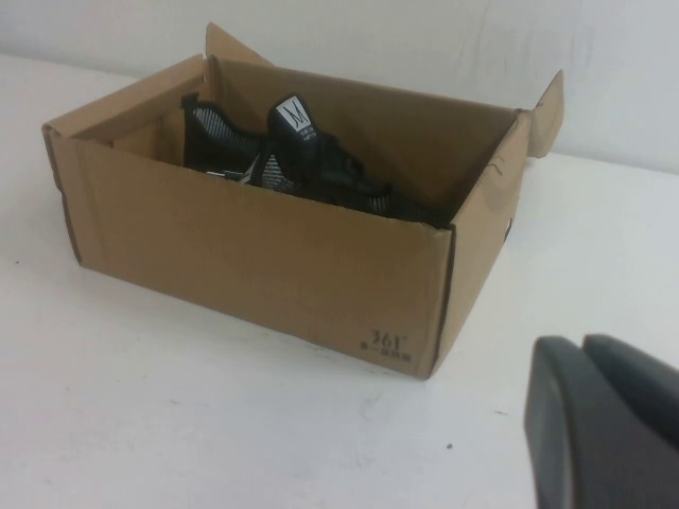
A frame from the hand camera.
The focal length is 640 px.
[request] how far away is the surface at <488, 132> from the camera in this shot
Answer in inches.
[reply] 21.1in
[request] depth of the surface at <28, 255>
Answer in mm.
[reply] 560mm
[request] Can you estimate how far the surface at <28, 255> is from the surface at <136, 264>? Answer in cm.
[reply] 12.4cm
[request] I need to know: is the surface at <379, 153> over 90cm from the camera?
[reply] No
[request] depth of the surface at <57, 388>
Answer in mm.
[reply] 429mm
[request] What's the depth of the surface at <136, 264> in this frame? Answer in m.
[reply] 0.504m
